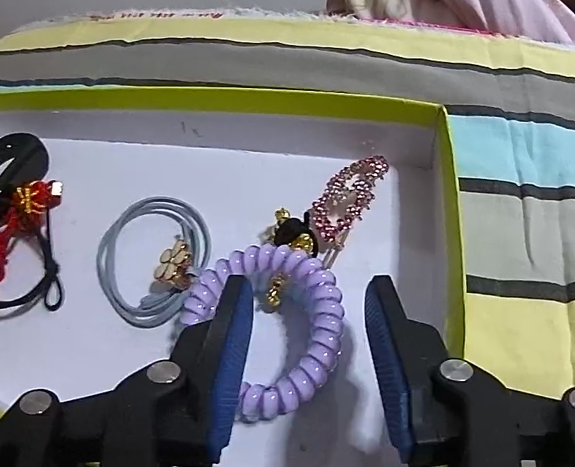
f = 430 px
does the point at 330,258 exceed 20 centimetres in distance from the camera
No.
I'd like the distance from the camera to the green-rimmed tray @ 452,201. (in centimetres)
13.4 centimetres.
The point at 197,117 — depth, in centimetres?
19.3 centimetres.
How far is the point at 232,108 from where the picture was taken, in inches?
7.3 inches.
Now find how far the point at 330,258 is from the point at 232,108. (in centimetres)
8.1 centimetres.
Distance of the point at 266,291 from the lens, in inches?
5.8 inches.
